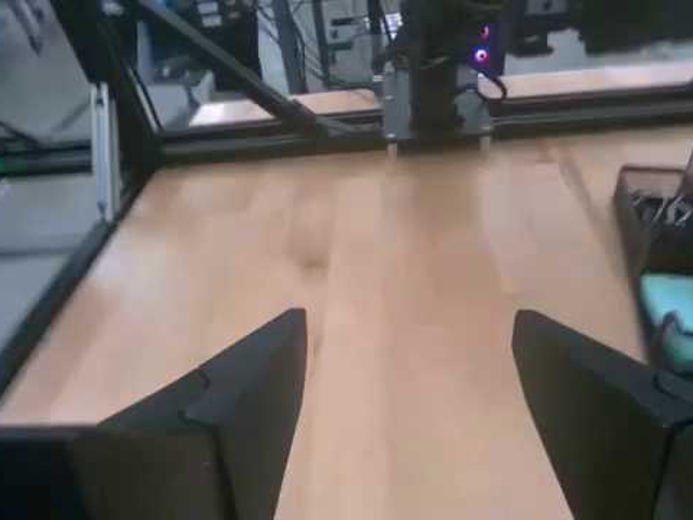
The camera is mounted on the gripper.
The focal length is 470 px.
[request] Guess how far pixel (x=654, y=137) is from the lens. Roughly is fine. Reply in plain English.
[reply] Depth: 49 cm.
[request] Pixel (x=136, y=376) is how far from pixel (x=332, y=455)? Roughly is fine. Reply in plain English.
[reply] roughly 16 cm
[request] Which is closer to where the photo was taken from, pixel (x=136, y=376) or pixel (x=350, y=486)? Reply in plain English.
[reply] Pixel (x=350, y=486), it seems.
[request] Depth reading at pixel (x=221, y=211)? Roughly is fine. Reply in plain English.
[reply] The depth is 49 cm.
